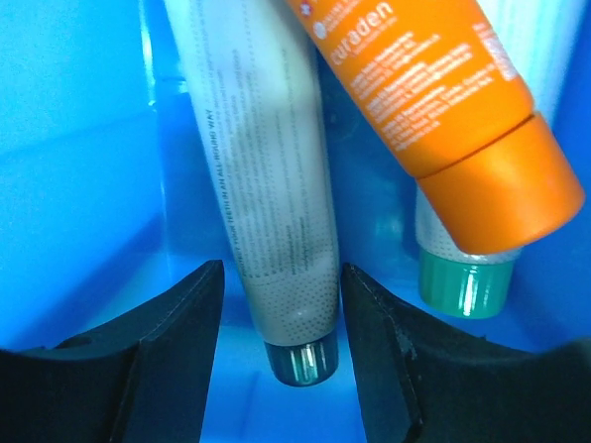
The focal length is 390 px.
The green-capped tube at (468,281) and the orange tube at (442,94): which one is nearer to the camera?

The closer one is the orange tube.

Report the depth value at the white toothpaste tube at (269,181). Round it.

It's about 0.12 m away.

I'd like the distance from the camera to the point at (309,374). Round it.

I'd estimate 0.14 m.

